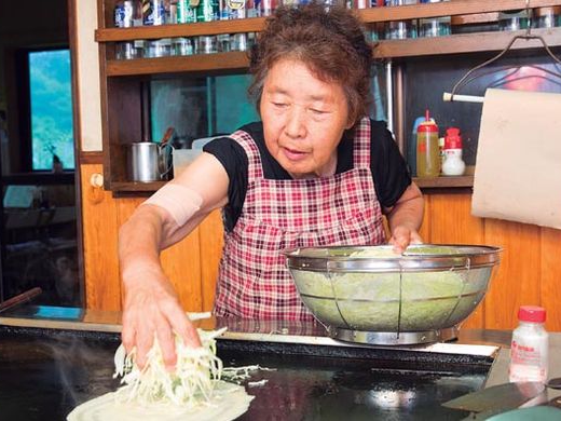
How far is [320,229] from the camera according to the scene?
1861 mm

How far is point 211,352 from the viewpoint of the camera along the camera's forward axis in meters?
1.34

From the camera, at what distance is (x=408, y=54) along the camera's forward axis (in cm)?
269

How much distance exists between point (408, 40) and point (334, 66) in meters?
1.15

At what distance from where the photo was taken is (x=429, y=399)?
46.2 inches

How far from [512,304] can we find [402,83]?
102 cm

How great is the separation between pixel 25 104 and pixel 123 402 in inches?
287

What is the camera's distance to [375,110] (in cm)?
304

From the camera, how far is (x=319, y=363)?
55.9 inches

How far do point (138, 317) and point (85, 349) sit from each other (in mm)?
557

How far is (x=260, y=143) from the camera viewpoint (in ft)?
5.96

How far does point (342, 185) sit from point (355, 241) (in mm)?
154

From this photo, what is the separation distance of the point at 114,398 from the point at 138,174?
204 centimetres

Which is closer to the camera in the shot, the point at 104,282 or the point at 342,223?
the point at 342,223

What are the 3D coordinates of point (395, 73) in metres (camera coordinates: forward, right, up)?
(3.04, 0.49, 0.58)

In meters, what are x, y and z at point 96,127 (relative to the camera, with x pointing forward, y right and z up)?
(3.37, -0.85, 0.38)

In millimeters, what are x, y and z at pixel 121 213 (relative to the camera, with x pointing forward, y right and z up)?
(3283, -717, -12)

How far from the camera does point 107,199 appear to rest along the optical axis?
3314 millimetres

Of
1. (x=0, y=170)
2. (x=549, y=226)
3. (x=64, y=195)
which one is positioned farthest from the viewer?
(x=64, y=195)

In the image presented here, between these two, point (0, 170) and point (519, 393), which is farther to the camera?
point (0, 170)

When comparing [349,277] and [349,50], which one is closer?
[349,277]

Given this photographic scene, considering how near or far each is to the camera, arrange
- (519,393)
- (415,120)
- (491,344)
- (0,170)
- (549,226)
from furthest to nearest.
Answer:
(0,170), (415,120), (549,226), (491,344), (519,393)

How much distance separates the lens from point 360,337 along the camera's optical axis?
1.38 metres
